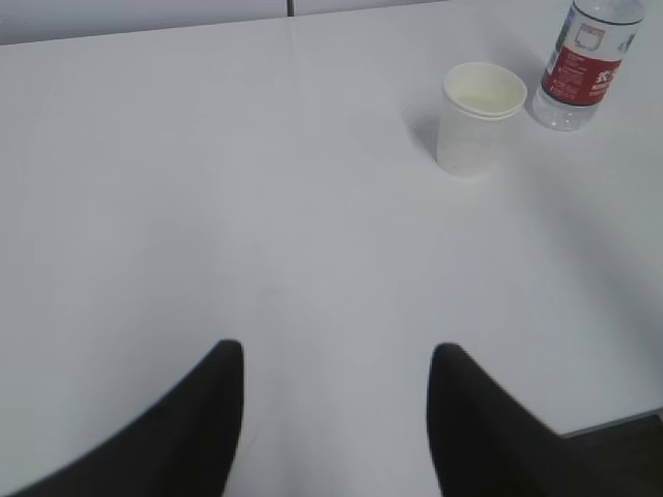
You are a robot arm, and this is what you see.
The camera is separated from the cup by 42 centimetres.
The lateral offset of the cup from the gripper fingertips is 12 centimetres to the right.
